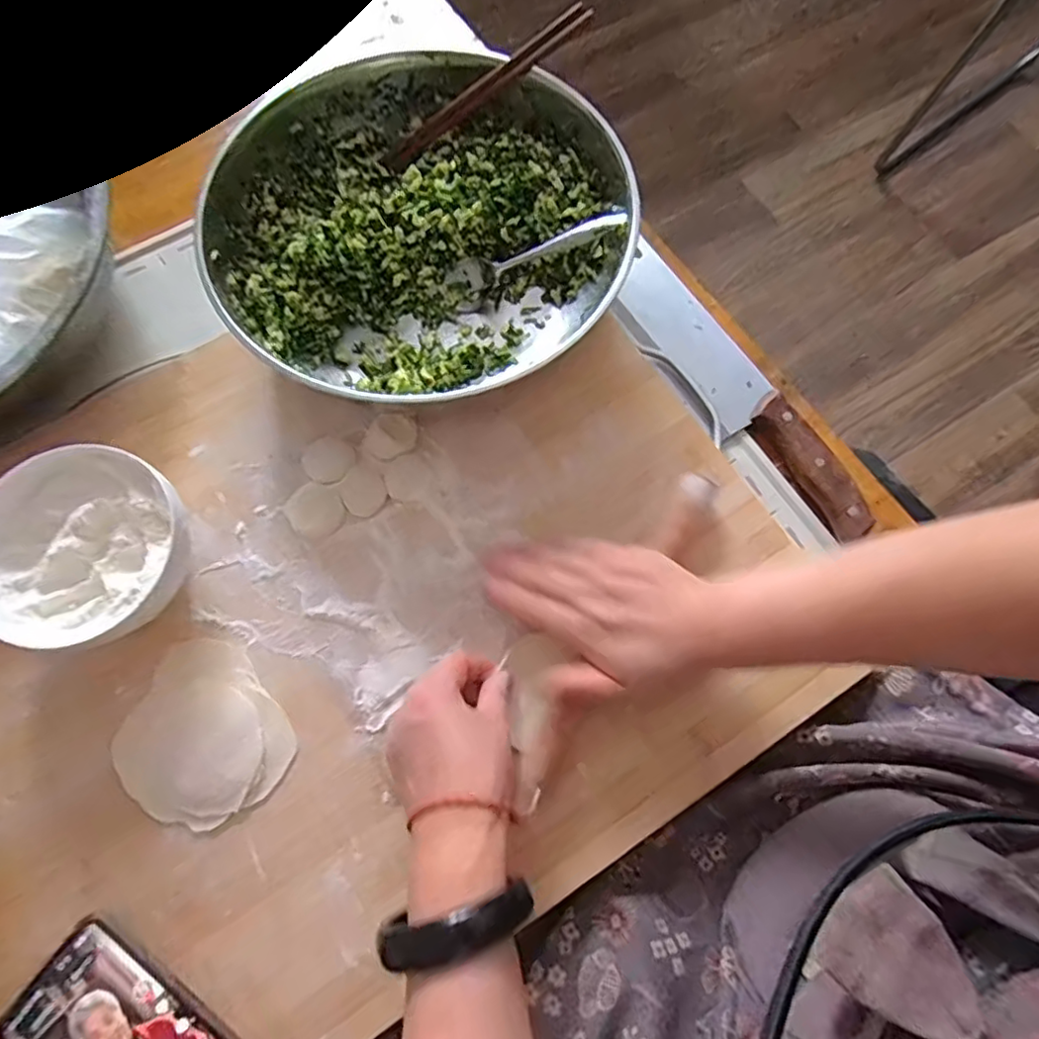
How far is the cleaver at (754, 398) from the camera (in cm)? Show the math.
Opposite edges: (637, 251), (865, 536)
True size ≈ 29.3 cm
Size in pixels = √((865 - 637)² + (536 - 251)²) = 365 px
Focal length ≈ 610 px
Distance = focal length × true size / size in pixels = 610 × 29.3 / 365 = 49.0 cm
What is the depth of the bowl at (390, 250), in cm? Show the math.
Opposite edges: (195, 227), (640, 227)
True size ≈ 34.7 cm
Size in pixels = 640 - 195 = 445 px
Distance = focal length × true size / size in pixels = 610 × 34.7 / 445 = 47.6 cm
